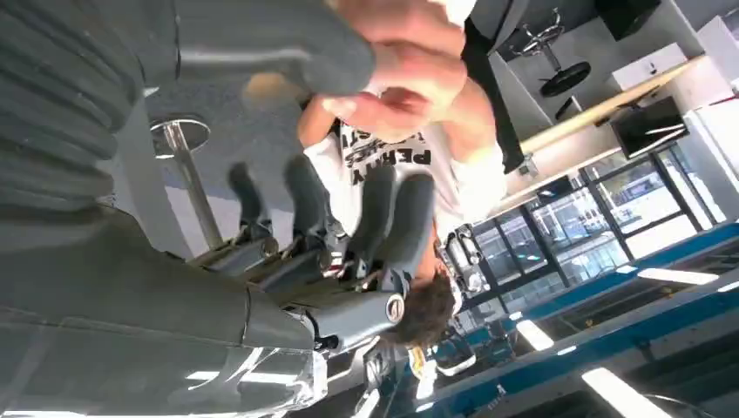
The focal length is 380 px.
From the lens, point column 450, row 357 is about 2.0 metres away.
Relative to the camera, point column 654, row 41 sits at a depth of 2.6 metres.
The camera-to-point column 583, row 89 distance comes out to 2.6 metres.
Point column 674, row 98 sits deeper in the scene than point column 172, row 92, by 0.9 metres.
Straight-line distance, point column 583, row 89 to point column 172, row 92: 2.6 metres.
